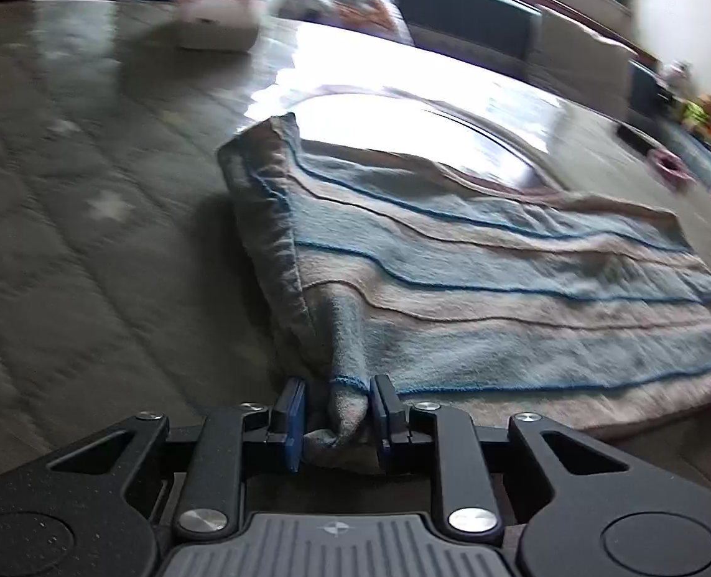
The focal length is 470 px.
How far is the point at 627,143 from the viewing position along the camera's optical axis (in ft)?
2.060

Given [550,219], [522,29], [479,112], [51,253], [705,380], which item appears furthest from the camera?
[522,29]

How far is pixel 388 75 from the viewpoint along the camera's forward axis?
0.466 metres

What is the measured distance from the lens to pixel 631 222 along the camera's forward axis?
34.8cm

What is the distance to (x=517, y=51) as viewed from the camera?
1.794m

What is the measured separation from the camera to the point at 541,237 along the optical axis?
0.286 m

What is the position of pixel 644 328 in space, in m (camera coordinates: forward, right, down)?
(0.239, 0.175, 0.025)

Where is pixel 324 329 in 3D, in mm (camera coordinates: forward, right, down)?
(164, -11, 15)

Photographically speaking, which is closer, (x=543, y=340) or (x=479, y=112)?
(x=543, y=340)

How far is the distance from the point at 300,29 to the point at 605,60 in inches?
74.41

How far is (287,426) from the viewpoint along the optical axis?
0.352ft

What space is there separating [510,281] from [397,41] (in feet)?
4.822

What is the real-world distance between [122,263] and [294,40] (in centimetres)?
39.5

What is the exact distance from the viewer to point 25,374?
143 millimetres

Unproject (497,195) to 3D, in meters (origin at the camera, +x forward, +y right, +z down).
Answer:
(0.304, 0.098, -0.063)

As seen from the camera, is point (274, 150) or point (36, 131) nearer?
point (274, 150)

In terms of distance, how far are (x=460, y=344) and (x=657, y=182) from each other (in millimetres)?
546

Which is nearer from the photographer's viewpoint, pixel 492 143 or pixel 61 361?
pixel 61 361

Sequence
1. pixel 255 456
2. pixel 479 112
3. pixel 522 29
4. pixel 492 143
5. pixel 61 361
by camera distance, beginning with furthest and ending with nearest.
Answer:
1. pixel 522 29
2. pixel 479 112
3. pixel 492 143
4. pixel 61 361
5. pixel 255 456

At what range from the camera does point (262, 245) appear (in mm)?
186

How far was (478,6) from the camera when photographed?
1655 millimetres

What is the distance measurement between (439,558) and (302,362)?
0.120 metres

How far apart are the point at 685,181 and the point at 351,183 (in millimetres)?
614
